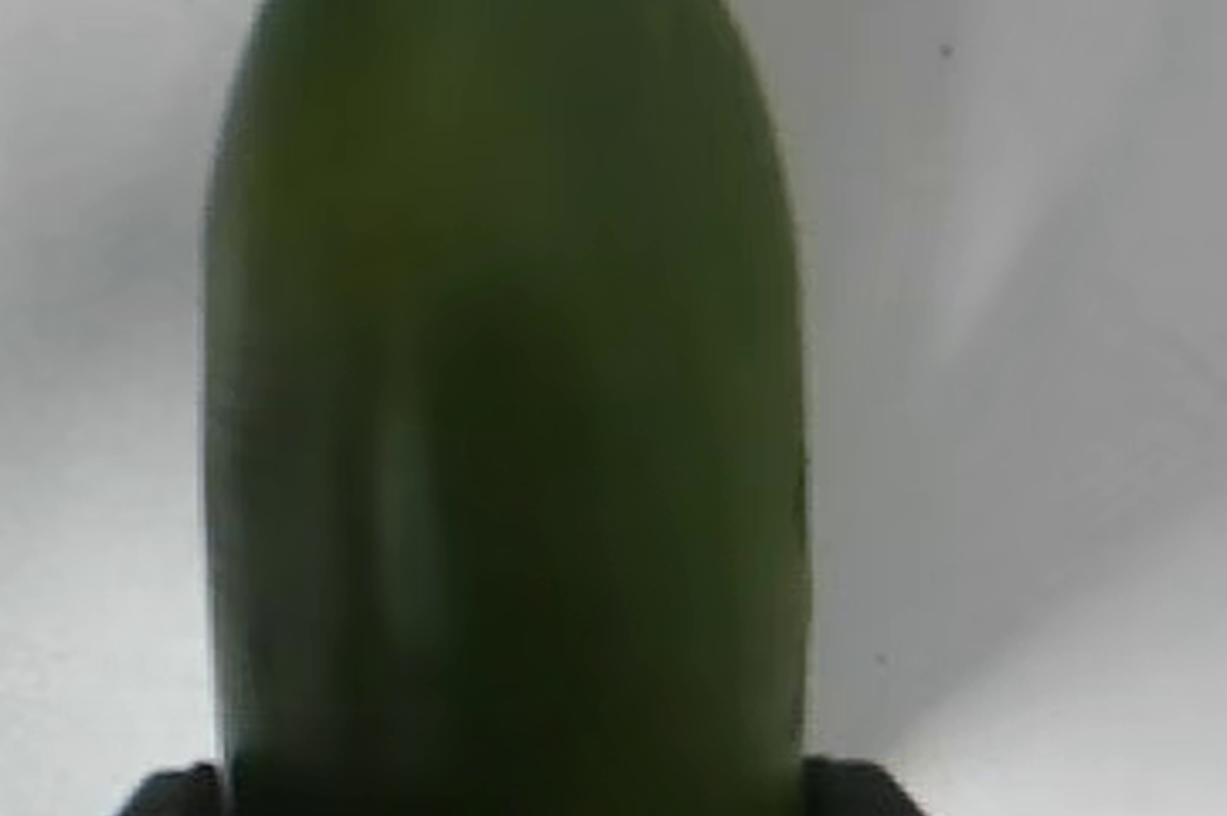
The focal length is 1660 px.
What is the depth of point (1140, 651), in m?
0.134
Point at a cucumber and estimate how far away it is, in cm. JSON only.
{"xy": [508, 443], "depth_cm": 9.6}
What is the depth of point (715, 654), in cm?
10.3
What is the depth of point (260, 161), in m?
0.104
